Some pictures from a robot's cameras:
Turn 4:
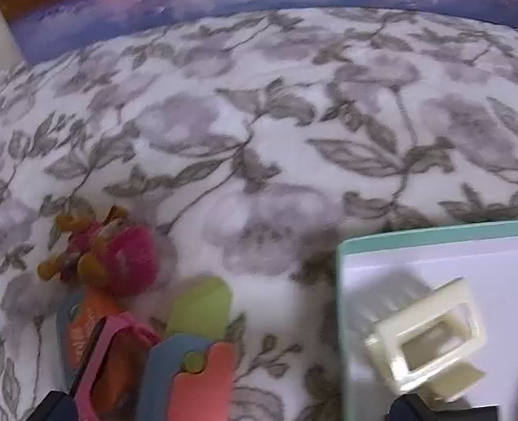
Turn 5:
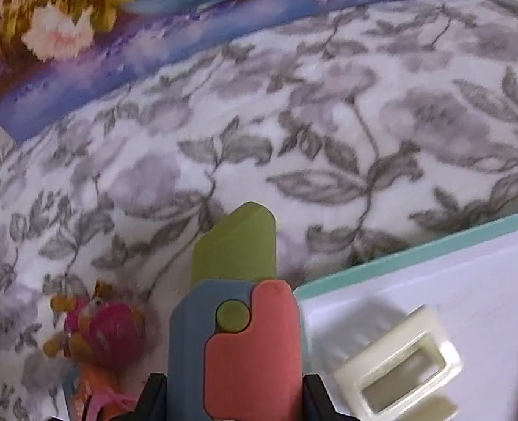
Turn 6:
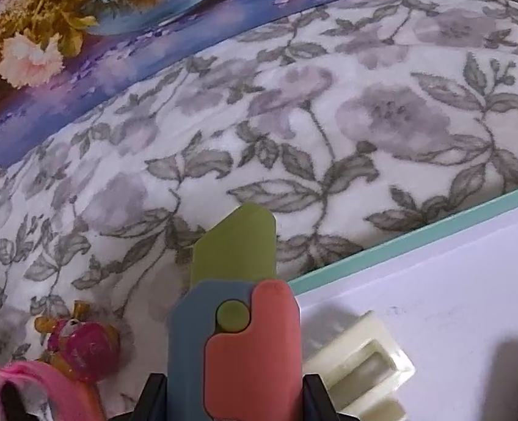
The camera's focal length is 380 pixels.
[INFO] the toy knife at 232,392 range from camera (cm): 9.5
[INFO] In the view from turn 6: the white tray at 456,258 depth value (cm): 17.2
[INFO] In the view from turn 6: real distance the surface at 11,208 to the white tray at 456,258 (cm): 43.1
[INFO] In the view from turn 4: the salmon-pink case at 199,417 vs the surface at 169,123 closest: salmon-pink case at 199,417
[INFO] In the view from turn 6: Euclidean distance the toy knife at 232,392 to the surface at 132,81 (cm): 36.0
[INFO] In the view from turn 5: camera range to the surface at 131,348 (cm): 19.1
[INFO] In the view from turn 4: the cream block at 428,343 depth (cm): 16.4
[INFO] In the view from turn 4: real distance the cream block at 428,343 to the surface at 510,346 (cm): 5.1
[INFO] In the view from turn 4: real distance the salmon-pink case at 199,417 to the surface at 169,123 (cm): 19.5
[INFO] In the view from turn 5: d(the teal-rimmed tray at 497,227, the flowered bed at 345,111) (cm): 13.5
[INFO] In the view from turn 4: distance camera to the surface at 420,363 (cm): 15.6
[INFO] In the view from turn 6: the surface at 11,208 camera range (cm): 36.7
